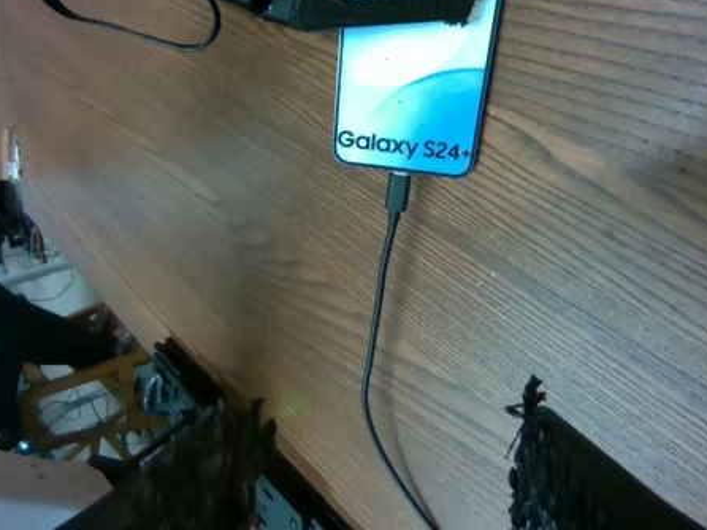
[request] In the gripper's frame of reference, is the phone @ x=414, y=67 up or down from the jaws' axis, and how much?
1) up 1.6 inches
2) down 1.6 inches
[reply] 1)
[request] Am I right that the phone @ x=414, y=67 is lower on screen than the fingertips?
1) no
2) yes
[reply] 1)
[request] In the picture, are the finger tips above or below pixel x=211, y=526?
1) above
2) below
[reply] 1)
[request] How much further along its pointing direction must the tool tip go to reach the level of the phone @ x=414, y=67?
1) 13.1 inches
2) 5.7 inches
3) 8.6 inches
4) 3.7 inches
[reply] 3)
